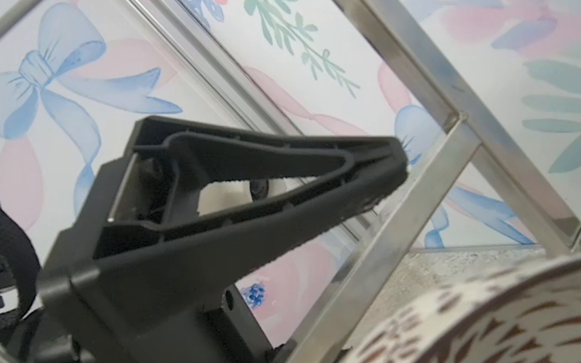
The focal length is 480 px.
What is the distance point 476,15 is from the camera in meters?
0.284

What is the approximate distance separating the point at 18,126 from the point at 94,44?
0.108 metres

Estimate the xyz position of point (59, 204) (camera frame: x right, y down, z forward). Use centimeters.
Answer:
(-22.8, 2.4, 46.6)

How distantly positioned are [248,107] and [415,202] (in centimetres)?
38.2

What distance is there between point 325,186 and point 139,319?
0.175ft

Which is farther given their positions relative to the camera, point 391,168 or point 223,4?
point 223,4

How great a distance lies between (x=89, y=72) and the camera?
1.632 feet

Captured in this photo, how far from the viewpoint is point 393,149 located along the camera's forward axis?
0.404 feet

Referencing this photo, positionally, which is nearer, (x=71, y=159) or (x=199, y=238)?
(x=199, y=238)

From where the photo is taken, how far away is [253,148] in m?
0.135

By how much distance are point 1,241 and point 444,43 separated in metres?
0.265

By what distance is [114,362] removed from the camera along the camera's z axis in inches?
4.41

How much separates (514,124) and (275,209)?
250 mm

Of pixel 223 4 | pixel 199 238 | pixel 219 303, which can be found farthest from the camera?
pixel 223 4

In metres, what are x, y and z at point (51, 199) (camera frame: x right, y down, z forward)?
(-0.234, 0.019, 0.464)

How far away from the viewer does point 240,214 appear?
0.372ft

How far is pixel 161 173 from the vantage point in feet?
0.444

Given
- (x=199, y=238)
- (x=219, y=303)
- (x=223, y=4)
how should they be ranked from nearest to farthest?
(x=199, y=238)
(x=219, y=303)
(x=223, y=4)

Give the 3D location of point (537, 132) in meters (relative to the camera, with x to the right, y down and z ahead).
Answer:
(0.154, -0.026, 0.307)

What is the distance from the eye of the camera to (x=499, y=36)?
0.282 m

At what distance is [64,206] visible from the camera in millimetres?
467

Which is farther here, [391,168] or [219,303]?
[219,303]

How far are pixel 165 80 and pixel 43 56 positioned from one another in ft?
0.384
